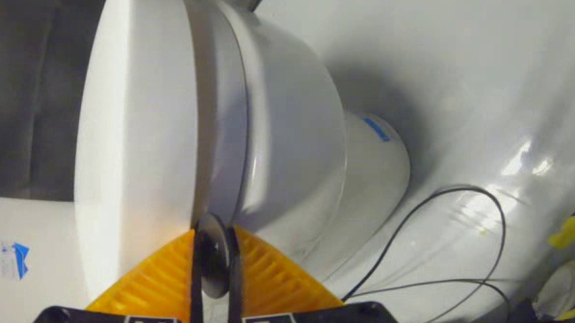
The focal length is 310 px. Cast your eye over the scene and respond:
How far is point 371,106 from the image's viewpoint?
571mm

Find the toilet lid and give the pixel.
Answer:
[137, 123]

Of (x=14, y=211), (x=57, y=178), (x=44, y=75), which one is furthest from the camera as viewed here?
(x=57, y=178)

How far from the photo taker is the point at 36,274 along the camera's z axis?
0.337 metres

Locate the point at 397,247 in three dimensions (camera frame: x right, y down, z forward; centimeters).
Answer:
(18.3, 16.4, 46.4)

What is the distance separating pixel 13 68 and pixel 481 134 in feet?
3.781

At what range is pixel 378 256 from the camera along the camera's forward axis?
0.488 meters

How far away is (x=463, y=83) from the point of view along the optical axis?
0.427m

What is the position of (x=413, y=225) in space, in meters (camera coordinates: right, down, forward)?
(0.204, 0.122, 0.457)

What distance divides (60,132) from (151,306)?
104.3 centimetres

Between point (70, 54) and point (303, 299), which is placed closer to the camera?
point (303, 299)

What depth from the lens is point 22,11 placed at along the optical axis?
21.15 inches

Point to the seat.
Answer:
[219,114]

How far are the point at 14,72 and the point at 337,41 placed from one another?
0.931 m

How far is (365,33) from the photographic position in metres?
0.589

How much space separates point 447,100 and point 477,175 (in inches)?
5.79

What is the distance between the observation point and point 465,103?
1.393 ft

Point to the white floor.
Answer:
(508,47)

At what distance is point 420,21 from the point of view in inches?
19.14
